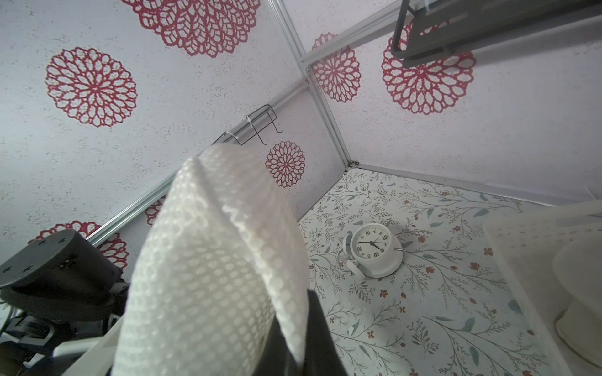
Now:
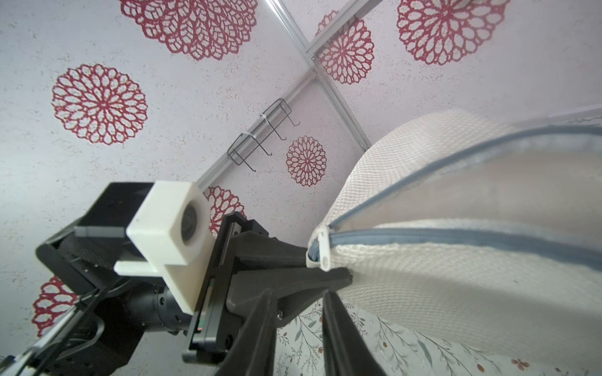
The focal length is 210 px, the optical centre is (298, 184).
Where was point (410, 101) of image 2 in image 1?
[385, 134]
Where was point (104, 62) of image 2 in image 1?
[98, 47]
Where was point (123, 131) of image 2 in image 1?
[112, 115]
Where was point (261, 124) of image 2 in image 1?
[245, 126]
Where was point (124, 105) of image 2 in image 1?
[115, 91]
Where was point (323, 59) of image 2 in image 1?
[316, 71]
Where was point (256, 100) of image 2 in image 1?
[245, 101]
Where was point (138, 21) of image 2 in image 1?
[136, 9]
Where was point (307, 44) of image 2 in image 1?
[303, 54]
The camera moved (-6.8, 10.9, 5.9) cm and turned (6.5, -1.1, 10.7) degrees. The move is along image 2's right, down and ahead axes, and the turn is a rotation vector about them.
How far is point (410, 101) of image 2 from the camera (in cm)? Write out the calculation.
In image 1: (385, 134)
Lens distortion: small, but non-square pixels can throw off triangulation
Estimated depth ~ 64.5 cm
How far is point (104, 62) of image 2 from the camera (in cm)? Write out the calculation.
In image 1: (98, 47)
Lens distortion: small, but non-square pixels can throw off triangulation
Estimated depth ~ 48.9 cm
